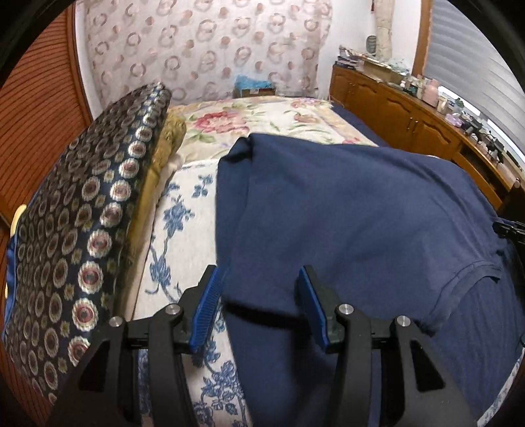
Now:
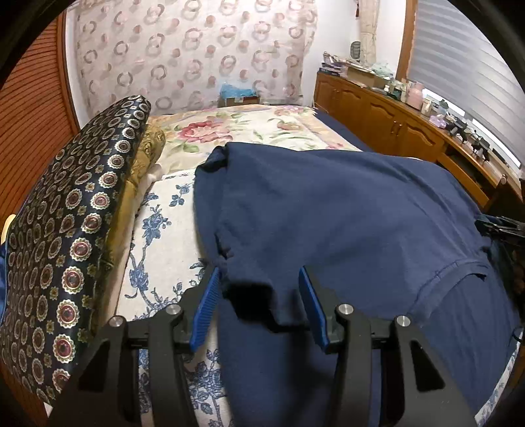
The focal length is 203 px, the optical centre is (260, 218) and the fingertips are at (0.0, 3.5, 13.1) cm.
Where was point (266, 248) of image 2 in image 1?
[290, 243]
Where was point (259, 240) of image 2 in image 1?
[283, 235]
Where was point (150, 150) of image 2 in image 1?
[171, 138]
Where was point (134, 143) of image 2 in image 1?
[155, 131]
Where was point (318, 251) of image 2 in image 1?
[341, 248]
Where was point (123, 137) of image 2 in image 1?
[144, 125]
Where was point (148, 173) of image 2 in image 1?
[169, 162]
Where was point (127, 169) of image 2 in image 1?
[148, 157]
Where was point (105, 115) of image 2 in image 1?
[123, 103]
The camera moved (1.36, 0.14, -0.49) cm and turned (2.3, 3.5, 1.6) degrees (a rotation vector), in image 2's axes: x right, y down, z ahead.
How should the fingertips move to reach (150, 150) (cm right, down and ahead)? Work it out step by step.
Same point in image 1: (171, 138)
Lens distortion: too large to triangulate
Depth ≈ 18.6 cm
Right of the camera ≈ -12.0 cm
Down from the camera ≈ -7.4 cm
From the fingertips = (right, down, depth) - fingertips = (-12.0, -7.4, 18.6) - (0.0, 3.5, 13.1) = (-12.0, -10.9, 5.5) cm
Between the fingers? no
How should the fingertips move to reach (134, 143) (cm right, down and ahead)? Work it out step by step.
Same point in image 1: (155, 131)
Lens distortion: too large to triangulate
Depth ≈ 15.1 cm
Right of the camera ≈ -11.7 cm
Down from the camera ≈ -7.0 cm
From the fingertips = (right, down, depth) - fingertips = (-11.7, -7.0, 15.1) - (0.0, 3.5, 13.1) = (-11.7, -10.5, 2.0) cm
Between the fingers? no
